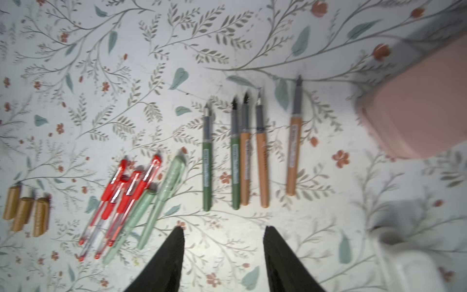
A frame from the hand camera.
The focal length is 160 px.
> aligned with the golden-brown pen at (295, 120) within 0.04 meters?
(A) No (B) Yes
A
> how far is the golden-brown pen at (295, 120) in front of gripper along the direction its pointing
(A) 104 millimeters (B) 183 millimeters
A
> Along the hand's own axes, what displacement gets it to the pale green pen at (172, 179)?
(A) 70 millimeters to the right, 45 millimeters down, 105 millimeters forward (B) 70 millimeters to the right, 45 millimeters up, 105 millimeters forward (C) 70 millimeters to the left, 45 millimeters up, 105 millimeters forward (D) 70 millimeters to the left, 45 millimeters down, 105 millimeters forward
D
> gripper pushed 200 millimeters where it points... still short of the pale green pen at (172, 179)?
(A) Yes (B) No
B
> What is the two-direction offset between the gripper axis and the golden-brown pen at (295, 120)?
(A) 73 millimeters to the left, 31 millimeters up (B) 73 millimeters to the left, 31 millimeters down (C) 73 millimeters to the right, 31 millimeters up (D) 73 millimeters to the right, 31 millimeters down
C
